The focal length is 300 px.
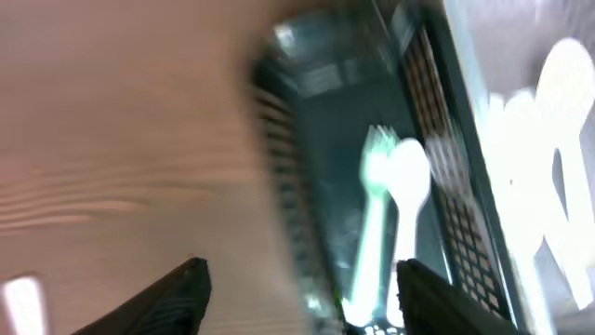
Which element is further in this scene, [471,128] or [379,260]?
[379,260]

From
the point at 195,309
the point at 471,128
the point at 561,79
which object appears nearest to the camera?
the point at 195,309

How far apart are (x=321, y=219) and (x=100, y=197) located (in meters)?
0.227

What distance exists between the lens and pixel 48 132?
0.313 metres

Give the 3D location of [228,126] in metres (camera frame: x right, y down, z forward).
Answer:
(-0.067, -0.039, 0.284)

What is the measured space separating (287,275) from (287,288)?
12mm

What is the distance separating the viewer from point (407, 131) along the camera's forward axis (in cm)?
25.6

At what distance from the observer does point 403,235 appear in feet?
0.855

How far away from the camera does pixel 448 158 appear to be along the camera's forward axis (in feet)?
0.673

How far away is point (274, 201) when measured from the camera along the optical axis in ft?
0.920

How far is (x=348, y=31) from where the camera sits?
0.204 m

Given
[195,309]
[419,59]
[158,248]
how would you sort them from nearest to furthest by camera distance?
[195,309] → [419,59] → [158,248]

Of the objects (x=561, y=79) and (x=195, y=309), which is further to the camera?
(x=561, y=79)

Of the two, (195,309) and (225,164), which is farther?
(225,164)

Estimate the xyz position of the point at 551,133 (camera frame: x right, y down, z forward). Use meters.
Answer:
(0.201, -0.028, 0.238)

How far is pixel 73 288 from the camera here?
319 millimetres

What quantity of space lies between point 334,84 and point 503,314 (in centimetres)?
20.6

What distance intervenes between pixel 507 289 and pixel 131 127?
33.5 centimetres

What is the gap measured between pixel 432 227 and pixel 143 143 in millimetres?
281

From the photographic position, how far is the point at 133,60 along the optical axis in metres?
0.294

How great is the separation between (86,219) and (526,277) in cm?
38.0

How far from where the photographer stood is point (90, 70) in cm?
30.2

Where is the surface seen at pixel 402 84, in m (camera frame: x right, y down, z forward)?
(0.086, -0.070, 0.252)
